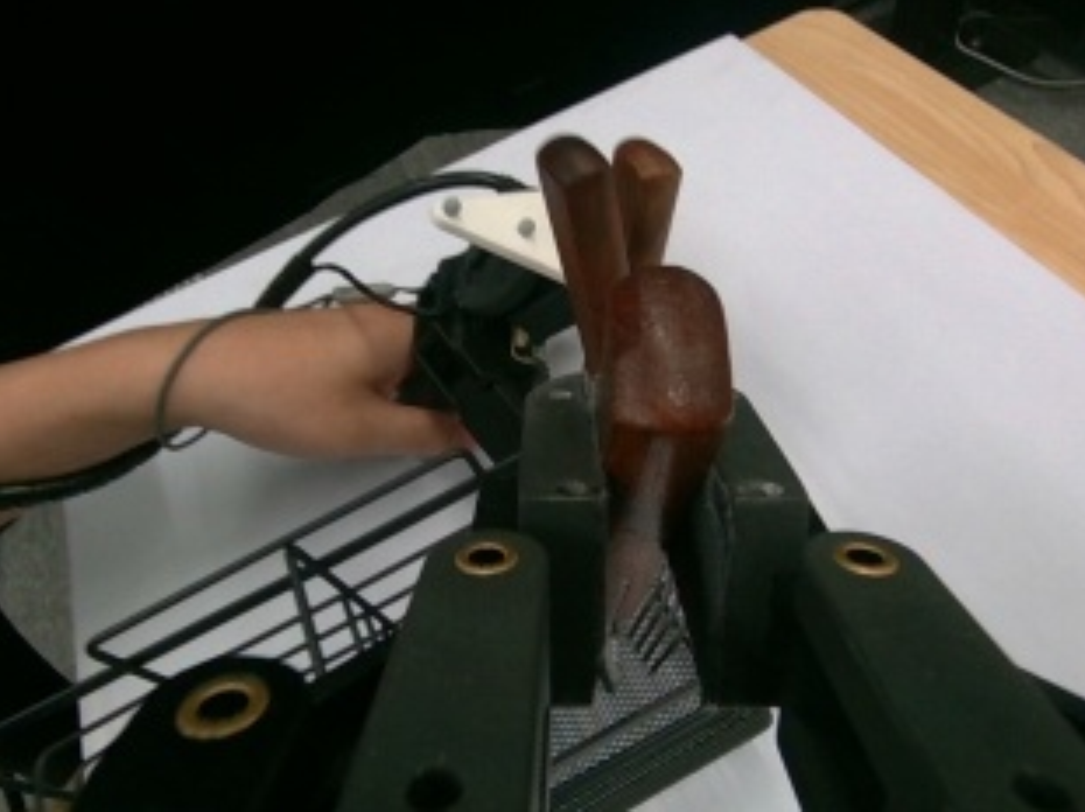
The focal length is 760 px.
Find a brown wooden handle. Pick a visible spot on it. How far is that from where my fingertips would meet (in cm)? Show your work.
Where the fingertips would meet: pixel (628, 449), depth: about 11.2 cm
Brown wooden handle: pixel (579, 183), depth: about 13.5 cm
Forward = object depth - fingertip depth = 13.5 - 11.2 = 2.3 cm
Right of the fingertips: about -0.7 cm
Down from the fingertips: about -4.6 cm
Straight-line distance = sqrt(forward^2 + right^2 + down^2) = sqrt(2.3^2 + (-0.7)^2 + (-4.6)^2) = 5.2 cm
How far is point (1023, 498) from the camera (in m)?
0.31
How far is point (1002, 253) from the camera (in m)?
0.38
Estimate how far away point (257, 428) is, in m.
0.30
